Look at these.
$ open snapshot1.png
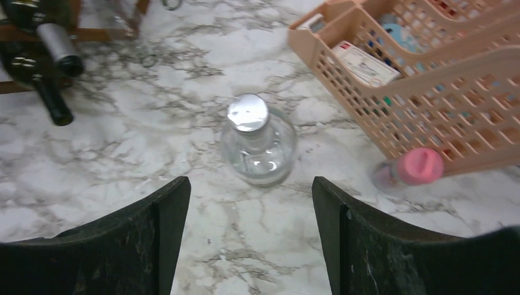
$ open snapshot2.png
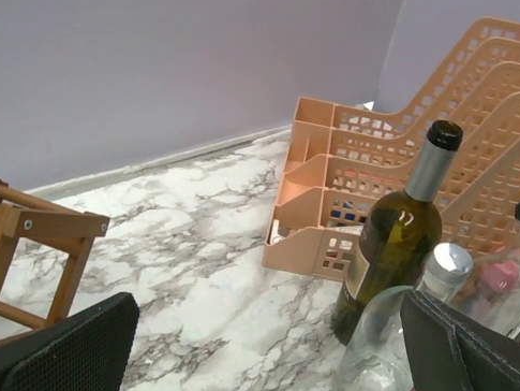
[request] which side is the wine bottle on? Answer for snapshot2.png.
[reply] Right
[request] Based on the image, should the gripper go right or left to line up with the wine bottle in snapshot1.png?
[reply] Left
